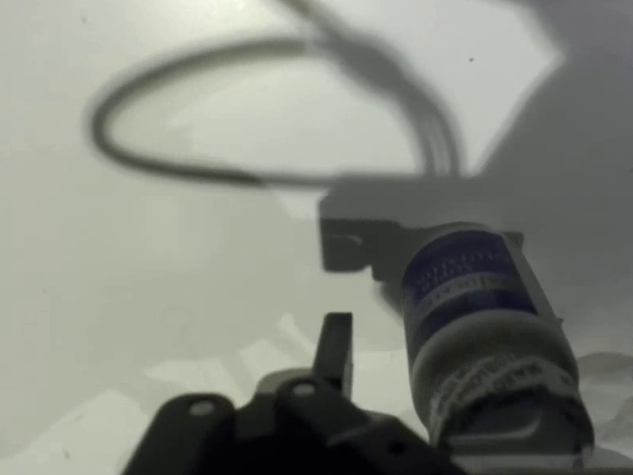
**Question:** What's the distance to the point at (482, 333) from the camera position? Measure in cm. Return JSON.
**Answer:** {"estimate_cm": 15.4}

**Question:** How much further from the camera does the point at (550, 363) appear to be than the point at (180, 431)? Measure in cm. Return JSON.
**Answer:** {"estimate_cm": 4.2}

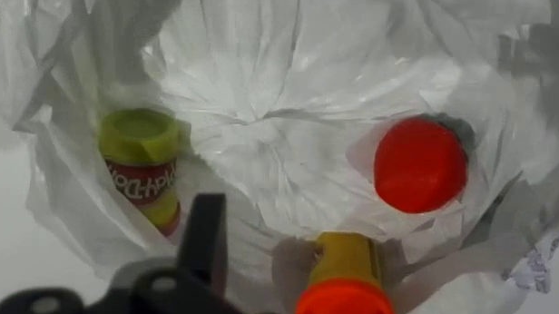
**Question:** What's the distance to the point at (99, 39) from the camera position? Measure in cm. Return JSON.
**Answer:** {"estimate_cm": 32.6}

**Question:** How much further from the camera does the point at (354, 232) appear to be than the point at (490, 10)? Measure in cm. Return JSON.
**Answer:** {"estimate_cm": 9.9}

